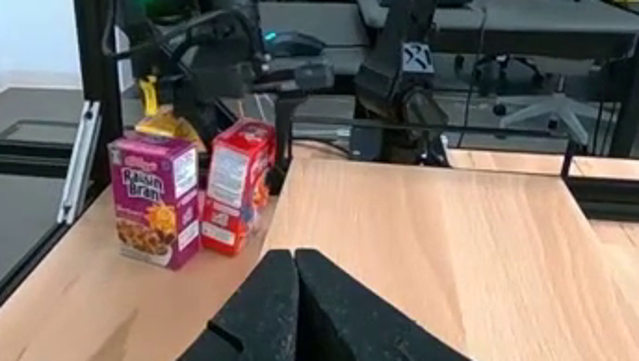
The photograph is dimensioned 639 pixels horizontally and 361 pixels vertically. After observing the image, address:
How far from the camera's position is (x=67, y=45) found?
343.4 centimetres

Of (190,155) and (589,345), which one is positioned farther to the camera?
(190,155)

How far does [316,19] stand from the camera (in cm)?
136.5

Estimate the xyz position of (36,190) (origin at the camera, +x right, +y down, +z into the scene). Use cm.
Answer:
(-132.6, 4.8, 266.8)

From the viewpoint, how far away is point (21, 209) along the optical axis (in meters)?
2.489

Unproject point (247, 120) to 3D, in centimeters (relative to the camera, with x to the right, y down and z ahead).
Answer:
(-7.4, -6.2, 60.8)

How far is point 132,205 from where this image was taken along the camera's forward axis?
1.877 feet

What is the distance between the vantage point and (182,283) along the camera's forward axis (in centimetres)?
56.7

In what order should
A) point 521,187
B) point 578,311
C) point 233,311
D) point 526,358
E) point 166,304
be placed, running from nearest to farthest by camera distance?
point 233,311 → point 526,358 → point 578,311 → point 521,187 → point 166,304

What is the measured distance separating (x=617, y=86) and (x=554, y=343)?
3201 millimetres

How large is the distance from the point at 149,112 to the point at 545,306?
15.21 inches

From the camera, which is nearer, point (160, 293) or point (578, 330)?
point (578, 330)

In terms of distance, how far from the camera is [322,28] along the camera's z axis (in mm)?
1265

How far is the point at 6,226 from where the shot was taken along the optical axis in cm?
234.8

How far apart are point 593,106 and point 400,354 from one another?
3.728 metres

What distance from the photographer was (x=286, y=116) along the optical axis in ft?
1.904

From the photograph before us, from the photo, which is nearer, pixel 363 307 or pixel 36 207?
pixel 363 307

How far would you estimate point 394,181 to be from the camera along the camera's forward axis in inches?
17.43

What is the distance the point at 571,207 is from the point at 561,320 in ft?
0.427

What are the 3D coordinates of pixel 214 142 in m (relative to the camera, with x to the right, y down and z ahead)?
(-0.103, -0.037, 0.574)

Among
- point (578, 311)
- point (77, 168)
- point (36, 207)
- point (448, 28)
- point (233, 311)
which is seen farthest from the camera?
point (36, 207)

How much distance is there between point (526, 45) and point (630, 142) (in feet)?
6.747

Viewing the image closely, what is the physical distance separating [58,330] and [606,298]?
0.411 meters
